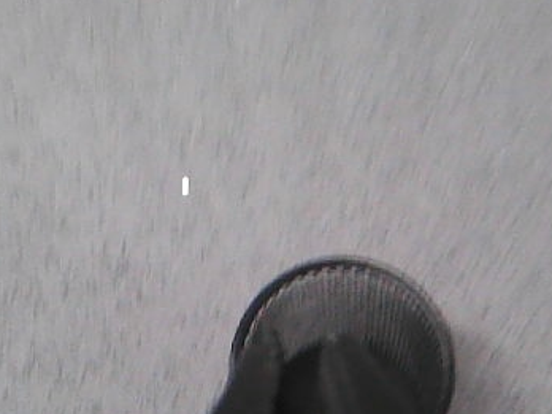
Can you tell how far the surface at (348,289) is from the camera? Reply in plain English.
It's roughly 33.3 cm from the lens.
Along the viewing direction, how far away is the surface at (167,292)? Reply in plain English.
Its depth is about 43.2 cm.
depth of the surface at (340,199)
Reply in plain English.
Maybe 45.2 cm.
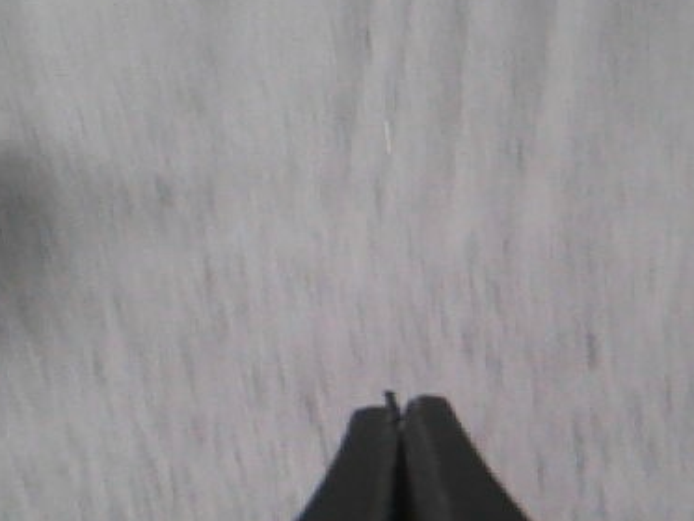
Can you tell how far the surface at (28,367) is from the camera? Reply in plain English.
It's roughly 20.8 cm from the lens.
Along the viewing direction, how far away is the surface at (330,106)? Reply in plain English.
Its depth is about 31.4 cm.
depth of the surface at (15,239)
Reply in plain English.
Maybe 24.7 cm.
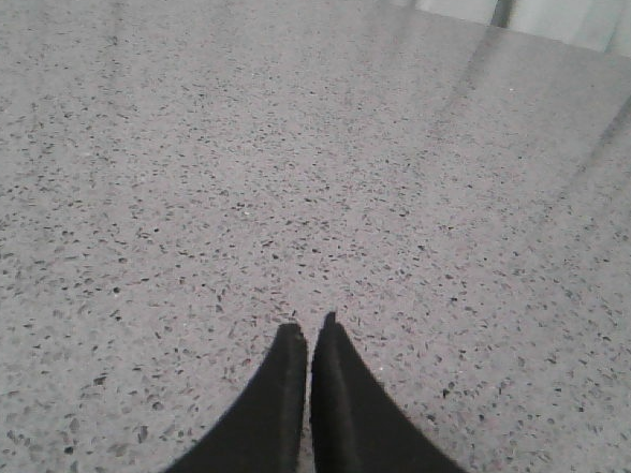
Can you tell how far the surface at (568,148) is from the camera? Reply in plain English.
It's roughly 36.6 cm from the lens.
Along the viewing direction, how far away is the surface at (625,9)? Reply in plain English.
Its depth is about 62.8 cm.
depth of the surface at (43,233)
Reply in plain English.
Maybe 18.7 cm.
